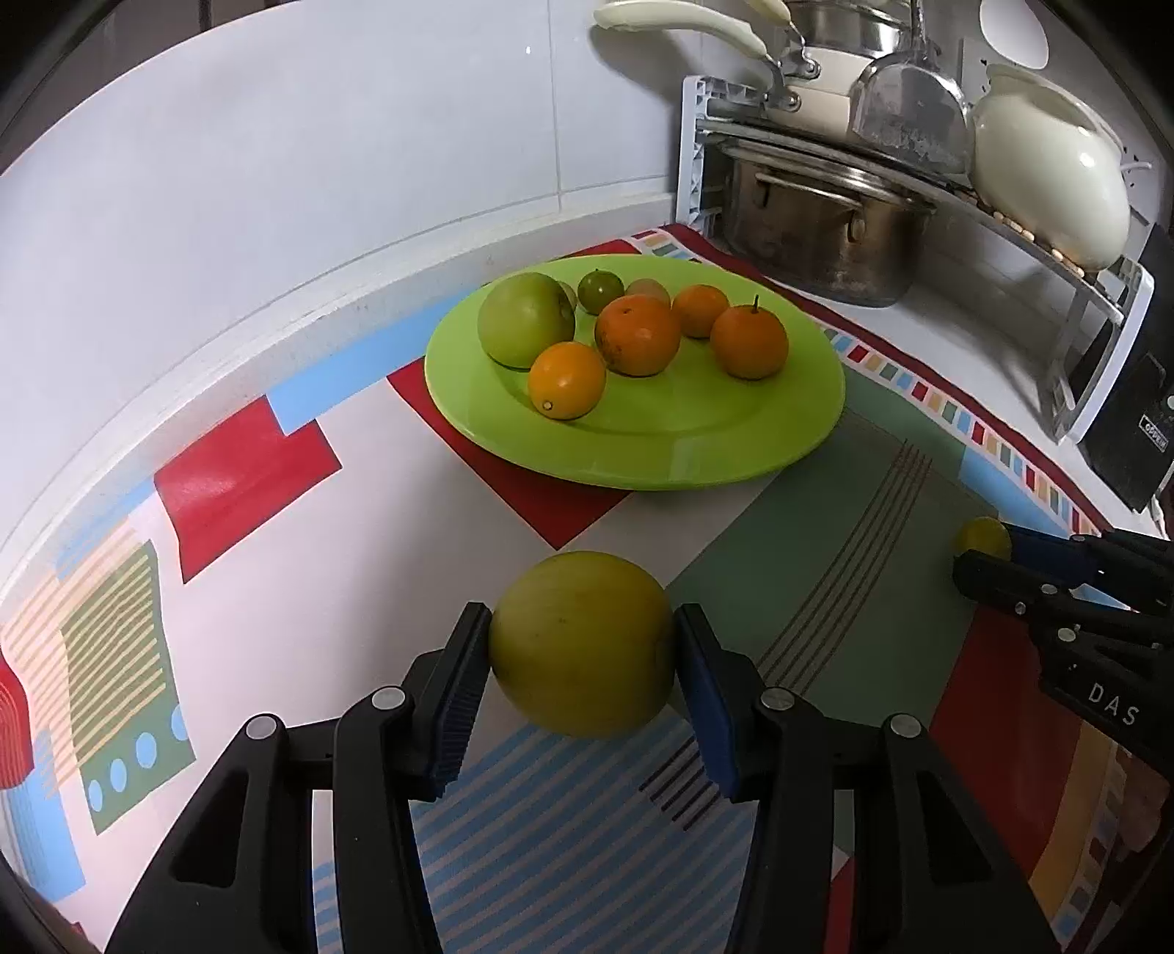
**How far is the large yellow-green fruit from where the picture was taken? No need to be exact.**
4 inches

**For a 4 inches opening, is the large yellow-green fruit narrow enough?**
yes

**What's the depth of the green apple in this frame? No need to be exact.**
8 inches

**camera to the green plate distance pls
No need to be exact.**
7 inches

